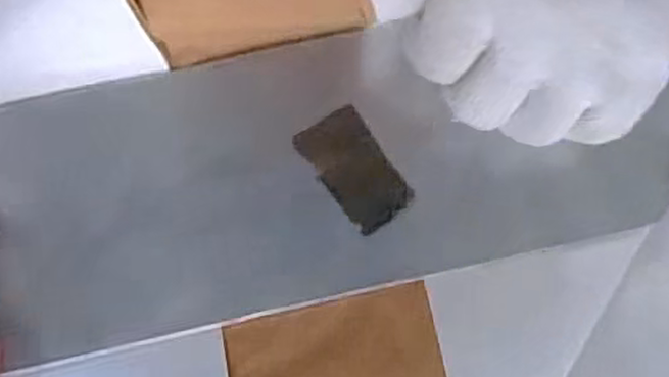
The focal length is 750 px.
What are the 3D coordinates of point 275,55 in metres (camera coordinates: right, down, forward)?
(-0.022, -0.051, 0.286)

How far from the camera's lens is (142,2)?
10.09 inches

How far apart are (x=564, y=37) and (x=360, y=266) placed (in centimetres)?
11.0

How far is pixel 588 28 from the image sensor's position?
223 millimetres

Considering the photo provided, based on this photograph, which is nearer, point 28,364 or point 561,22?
point 561,22

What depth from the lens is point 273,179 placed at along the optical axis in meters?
0.286

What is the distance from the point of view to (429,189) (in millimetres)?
282

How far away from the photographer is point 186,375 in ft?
0.915

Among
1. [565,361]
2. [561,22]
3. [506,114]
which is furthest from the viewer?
[565,361]

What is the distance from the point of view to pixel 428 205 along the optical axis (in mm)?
281

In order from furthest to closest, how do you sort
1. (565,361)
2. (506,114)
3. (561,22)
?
(565,361)
(506,114)
(561,22)

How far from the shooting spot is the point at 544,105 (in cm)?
24.2

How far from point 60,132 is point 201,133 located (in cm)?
5.2

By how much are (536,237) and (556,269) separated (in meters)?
0.014

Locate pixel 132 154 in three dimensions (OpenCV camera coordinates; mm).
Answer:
(-77, -13, 291)

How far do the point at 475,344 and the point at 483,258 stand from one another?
3.1 centimetres

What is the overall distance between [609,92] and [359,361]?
127 millimetres

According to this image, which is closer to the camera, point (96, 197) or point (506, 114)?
point (506, 114)

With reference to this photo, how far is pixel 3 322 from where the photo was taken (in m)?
0.281

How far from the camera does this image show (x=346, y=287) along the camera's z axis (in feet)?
0.910

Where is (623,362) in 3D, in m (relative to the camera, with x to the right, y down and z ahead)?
(0.107, 0.064, 0.276)

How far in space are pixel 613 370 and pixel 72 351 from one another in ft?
0.651
